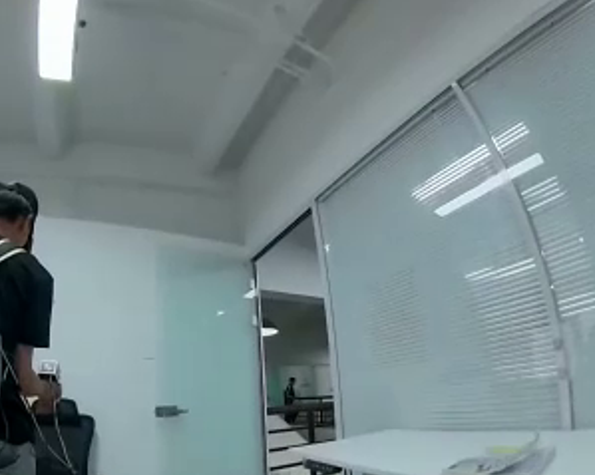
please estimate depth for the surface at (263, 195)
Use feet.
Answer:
8.5
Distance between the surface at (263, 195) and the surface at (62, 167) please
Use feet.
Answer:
5.7
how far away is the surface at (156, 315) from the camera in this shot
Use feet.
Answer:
6.3
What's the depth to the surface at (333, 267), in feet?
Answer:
5.8
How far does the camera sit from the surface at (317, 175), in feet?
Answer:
6.8
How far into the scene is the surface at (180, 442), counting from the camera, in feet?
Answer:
5.1
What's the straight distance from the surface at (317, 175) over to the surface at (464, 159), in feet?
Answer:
3.2
